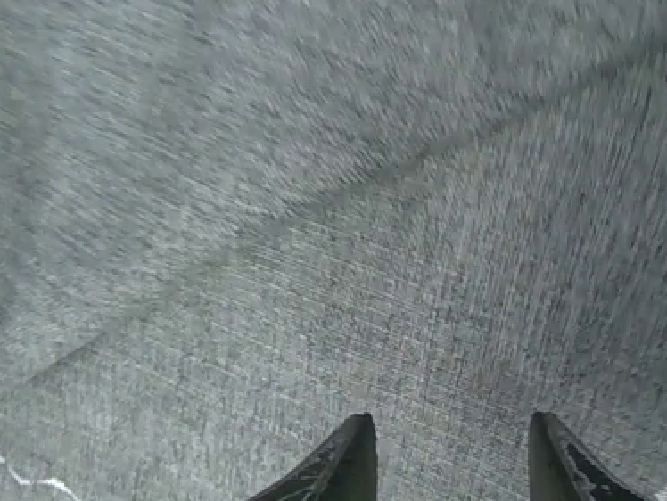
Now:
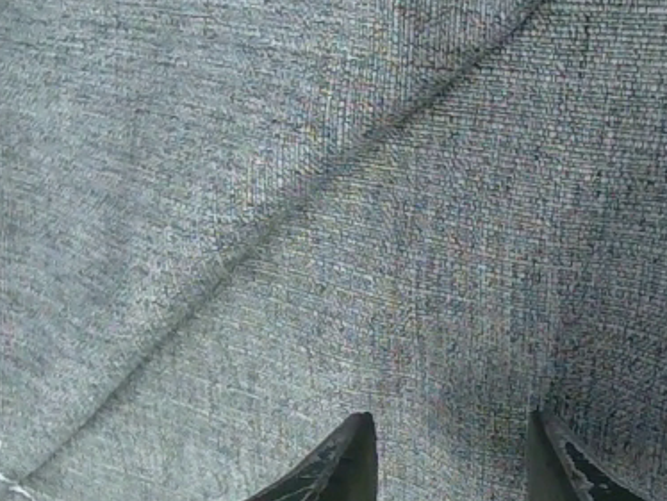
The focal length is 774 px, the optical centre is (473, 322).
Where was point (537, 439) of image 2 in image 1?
on the gripper
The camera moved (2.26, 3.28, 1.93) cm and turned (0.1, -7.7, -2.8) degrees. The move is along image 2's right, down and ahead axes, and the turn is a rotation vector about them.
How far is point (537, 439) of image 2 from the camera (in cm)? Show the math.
Match in image 1: it moves with the camera, so can't triangulate
Depth ~ 13.1 cm
